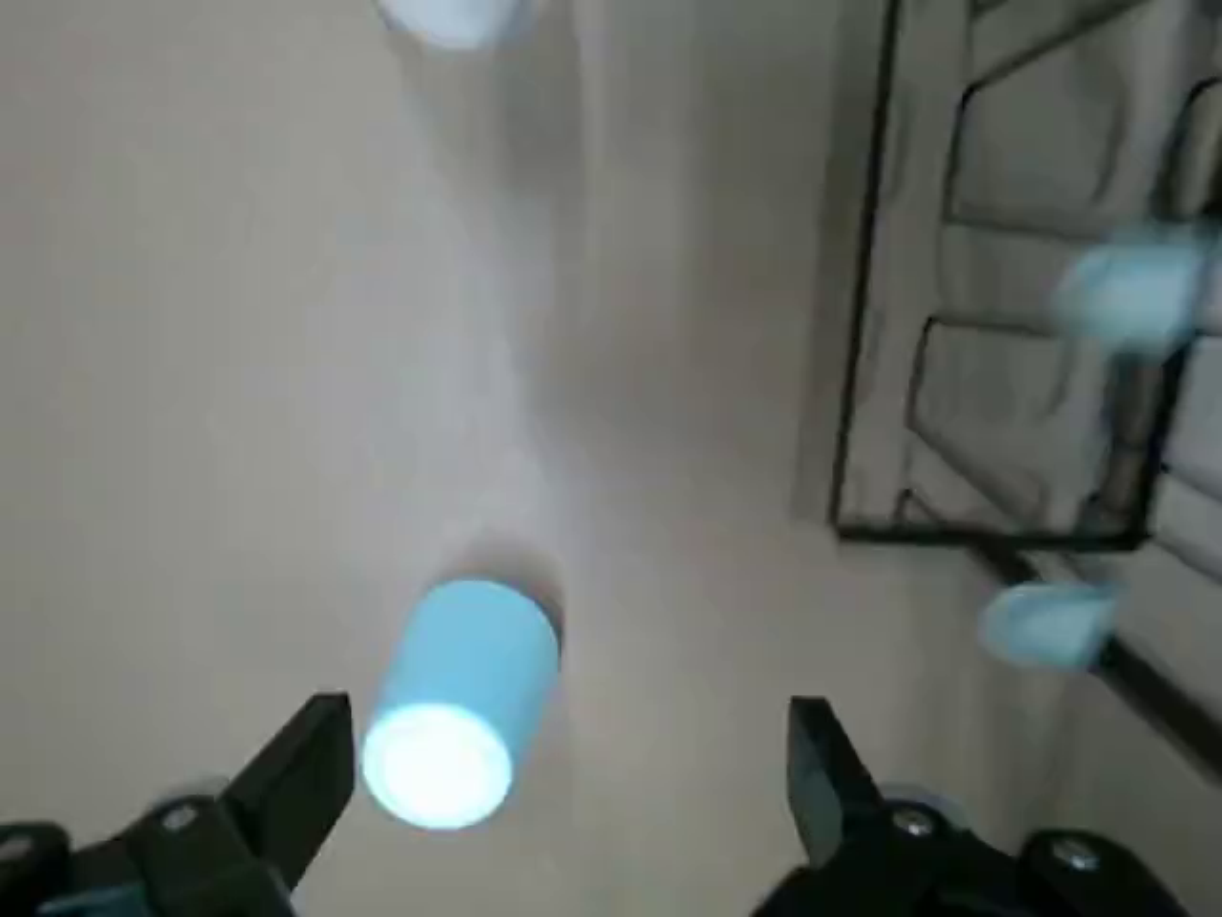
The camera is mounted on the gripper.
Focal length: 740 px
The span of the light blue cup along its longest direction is 10.5 centimeters.
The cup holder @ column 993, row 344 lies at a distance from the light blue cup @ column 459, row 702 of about 25.3 centimeters.
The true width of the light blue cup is 6.3 centimeters.
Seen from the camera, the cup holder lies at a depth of 30.0 centimeters.
